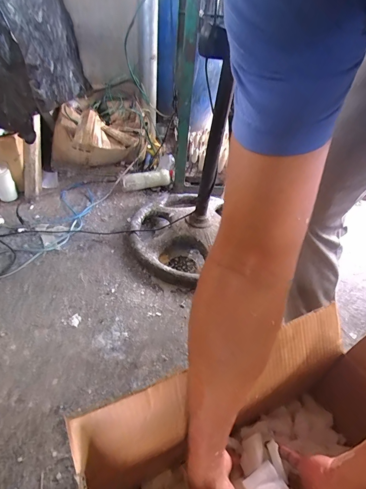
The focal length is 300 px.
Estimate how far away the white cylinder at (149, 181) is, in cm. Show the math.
Opposite edges: (121, 184), (170, 177)
Real size ≈ 20.5 cm
Size in the image = sqrt((170 - 121)^2 + (184 - 177)^2) = 49 px
Distance = focal length * real size / size in the image = 300 * 20.5 / 49 = 125.5 cm
